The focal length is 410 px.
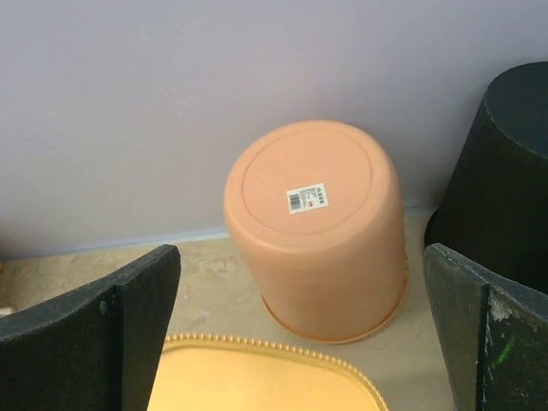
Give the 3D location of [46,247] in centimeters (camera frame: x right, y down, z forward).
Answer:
(-43.9, 8.1, 82.1)

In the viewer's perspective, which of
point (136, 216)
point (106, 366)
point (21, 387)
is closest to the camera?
point (21, 387)

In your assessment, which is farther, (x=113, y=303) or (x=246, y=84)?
(x=246, y=84)

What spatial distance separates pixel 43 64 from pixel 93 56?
6.5 cm

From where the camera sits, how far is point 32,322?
0.267 ft

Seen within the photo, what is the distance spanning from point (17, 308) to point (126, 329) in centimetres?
80.6

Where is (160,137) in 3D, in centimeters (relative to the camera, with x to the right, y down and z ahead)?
(-15.7, -9.6, 58.8)

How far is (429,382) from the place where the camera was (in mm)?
530

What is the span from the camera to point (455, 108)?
529mm

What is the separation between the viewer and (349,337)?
1.908ft

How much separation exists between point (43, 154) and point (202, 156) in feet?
0.766

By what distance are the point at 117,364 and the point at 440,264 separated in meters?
0.098

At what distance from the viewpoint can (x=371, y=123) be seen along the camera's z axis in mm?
554

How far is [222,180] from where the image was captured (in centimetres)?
65.8

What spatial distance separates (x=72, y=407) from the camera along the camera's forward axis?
82 millimetres

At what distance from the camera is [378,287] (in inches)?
19.15

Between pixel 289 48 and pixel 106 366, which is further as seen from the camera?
pixel 289 48

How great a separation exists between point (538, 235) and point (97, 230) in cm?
70.1

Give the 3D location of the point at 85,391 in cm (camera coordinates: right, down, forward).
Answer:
(-3.9, 3.9, 8.7)

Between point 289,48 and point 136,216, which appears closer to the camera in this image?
point 289,48

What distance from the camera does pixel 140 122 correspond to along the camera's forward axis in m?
0.571

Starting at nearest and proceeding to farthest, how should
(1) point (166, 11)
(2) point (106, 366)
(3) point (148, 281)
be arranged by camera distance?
(2) point (106, 366) < (3) point (148, 281) < (1) point (166, 11)

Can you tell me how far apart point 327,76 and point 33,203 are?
53.9 centimetres
